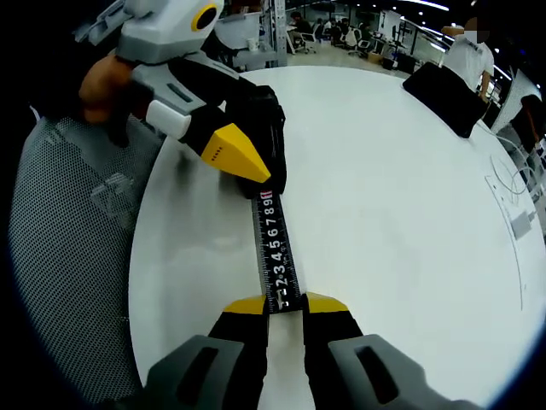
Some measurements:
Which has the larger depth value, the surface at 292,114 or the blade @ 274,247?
the surface at 292,114
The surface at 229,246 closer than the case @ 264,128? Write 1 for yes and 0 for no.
0
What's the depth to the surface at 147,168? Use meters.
0.211 metres
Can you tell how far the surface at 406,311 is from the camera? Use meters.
0.107 metres
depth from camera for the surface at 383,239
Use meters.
0.142 metres
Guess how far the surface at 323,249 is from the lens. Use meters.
0.142 metres
